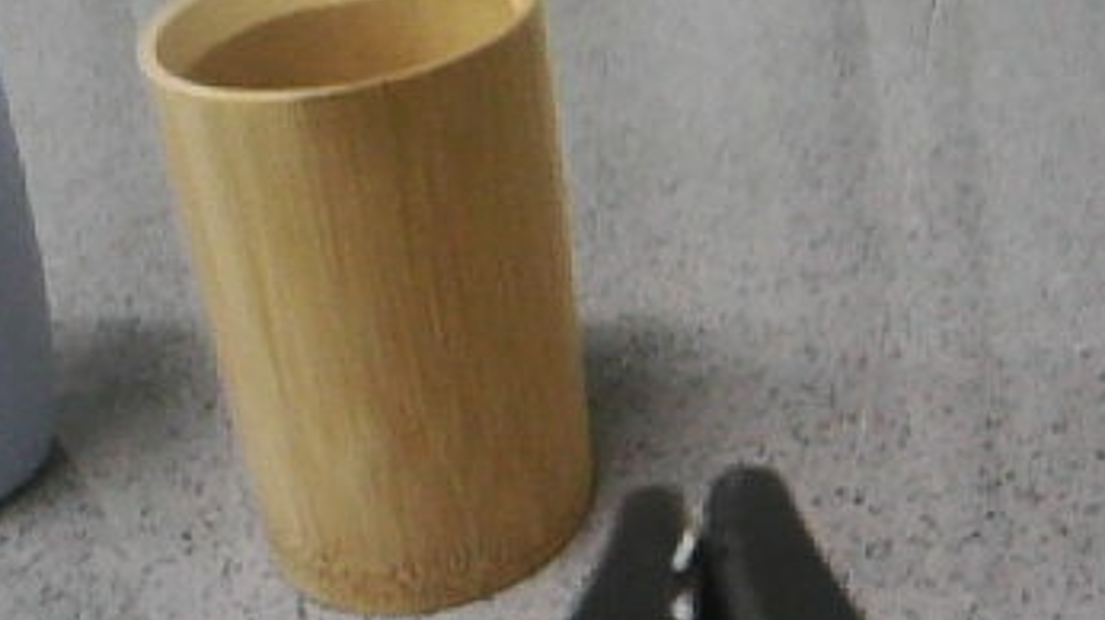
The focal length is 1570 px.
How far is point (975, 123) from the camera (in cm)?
54.8
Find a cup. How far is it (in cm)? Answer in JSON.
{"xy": [352, 94], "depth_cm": 29.0}
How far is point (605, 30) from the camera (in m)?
0.640
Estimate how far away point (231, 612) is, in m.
0.355
